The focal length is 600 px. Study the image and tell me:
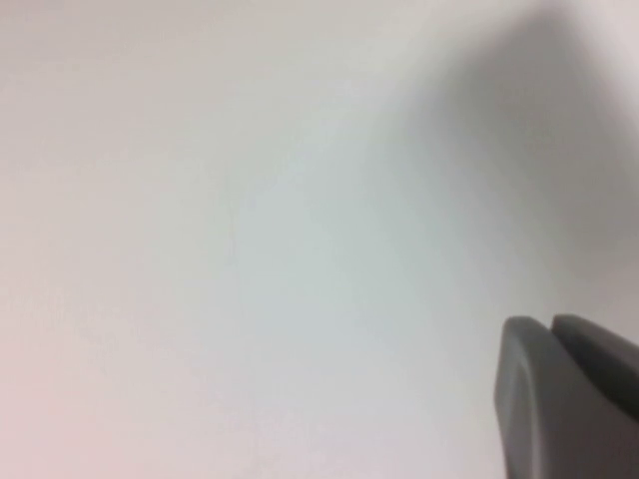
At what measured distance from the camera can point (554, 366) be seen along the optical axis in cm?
8.9

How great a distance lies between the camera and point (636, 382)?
0.283ft

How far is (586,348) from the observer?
3.84 inches

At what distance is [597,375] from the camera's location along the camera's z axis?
0.088 metres

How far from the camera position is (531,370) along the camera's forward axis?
9.2 cm

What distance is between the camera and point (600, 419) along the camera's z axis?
0.233ft

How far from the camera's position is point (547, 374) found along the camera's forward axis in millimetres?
87

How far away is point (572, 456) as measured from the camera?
5.8 centimetres
